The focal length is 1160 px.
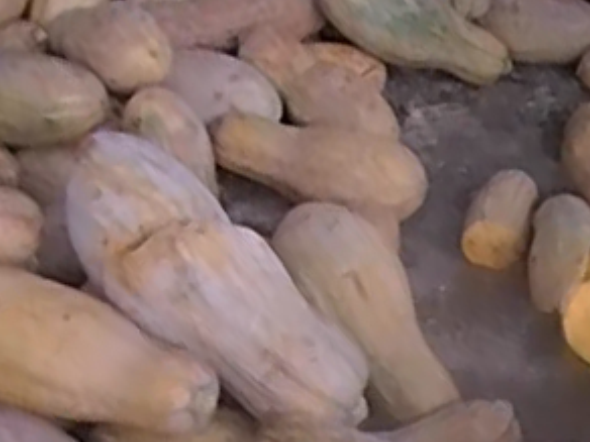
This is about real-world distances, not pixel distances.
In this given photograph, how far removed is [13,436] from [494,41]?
116.8cm

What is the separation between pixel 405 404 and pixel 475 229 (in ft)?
1.124

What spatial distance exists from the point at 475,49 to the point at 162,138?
23.95 inches

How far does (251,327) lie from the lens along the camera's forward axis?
3.565 ft

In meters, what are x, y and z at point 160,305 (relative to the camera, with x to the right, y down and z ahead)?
(-0.128, 0.081, 1.124)

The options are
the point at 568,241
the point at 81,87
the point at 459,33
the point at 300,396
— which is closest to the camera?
the point at 300,396

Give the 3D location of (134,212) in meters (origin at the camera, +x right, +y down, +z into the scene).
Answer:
(-0.160, -0.008, 1.174)

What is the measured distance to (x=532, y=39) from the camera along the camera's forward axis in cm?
195.7

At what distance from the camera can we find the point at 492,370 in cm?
134.0

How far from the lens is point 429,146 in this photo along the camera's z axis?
5.920 ft

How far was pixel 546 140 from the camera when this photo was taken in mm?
1851

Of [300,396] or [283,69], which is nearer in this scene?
[300,396]

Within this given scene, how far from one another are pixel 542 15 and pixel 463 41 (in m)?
0.171

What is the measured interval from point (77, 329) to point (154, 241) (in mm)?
110

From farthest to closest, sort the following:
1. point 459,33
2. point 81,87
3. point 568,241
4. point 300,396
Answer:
point 459,33 → point 81,87 → point 568,241 → point 300,396

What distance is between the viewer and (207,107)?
1.672m

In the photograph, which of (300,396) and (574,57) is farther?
(574,57)

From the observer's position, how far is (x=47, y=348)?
1.101 metres

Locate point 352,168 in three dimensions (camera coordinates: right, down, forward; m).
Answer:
(0.076, -0.069, 1.518)

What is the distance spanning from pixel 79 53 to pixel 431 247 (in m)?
0.579

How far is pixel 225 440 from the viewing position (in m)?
1.116

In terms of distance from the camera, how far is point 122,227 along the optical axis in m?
1.182

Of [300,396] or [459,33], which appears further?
[459,33]
